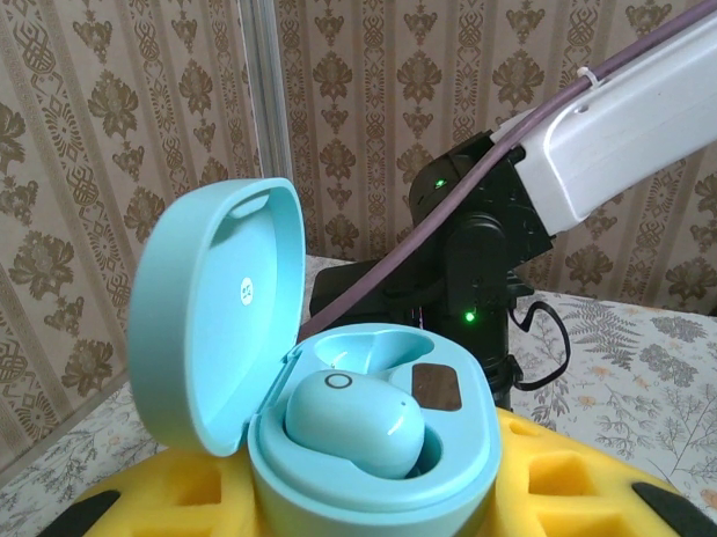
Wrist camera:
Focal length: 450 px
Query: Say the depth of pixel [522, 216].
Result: 235 millimetres
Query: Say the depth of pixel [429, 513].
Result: 61 millimetres
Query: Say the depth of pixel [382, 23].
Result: 651 millimetres
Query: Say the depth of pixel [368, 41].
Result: 669 millimetres
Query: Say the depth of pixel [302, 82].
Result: 738 millimetres
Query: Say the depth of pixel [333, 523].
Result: 61 millimetres
